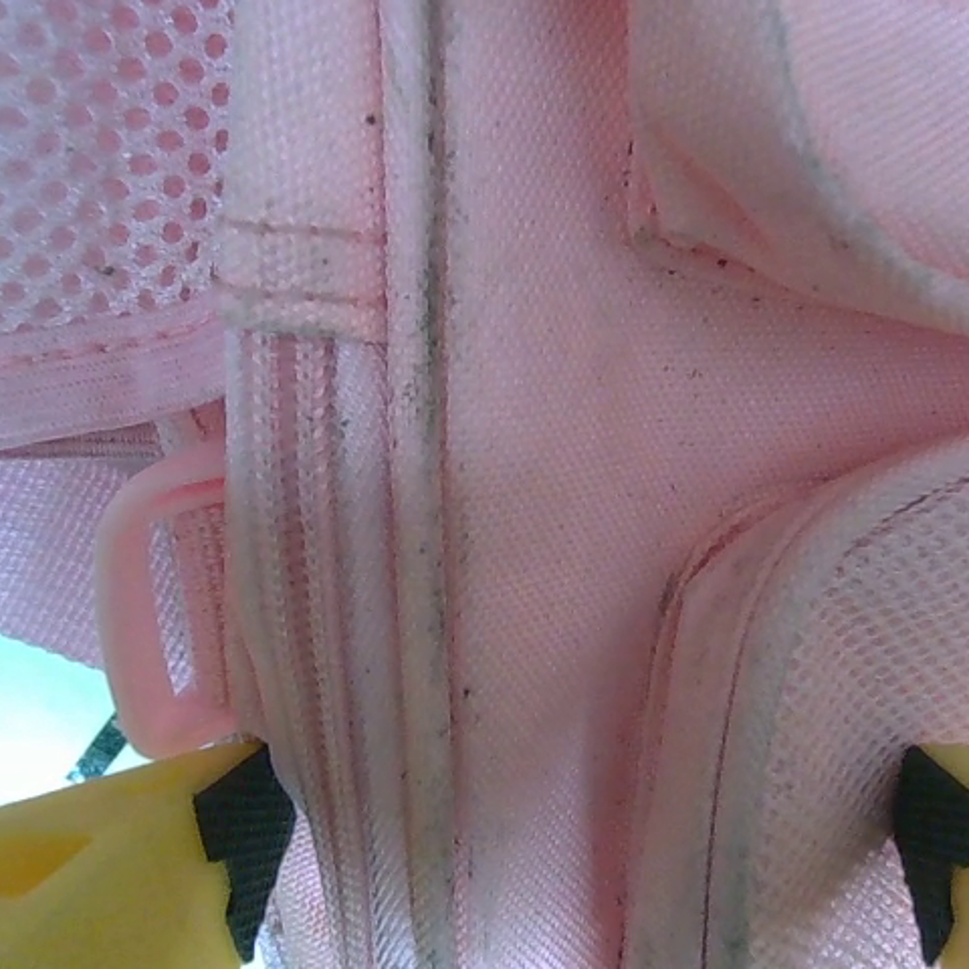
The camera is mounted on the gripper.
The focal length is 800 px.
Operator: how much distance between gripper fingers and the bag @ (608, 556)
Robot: Approximately 27 mm
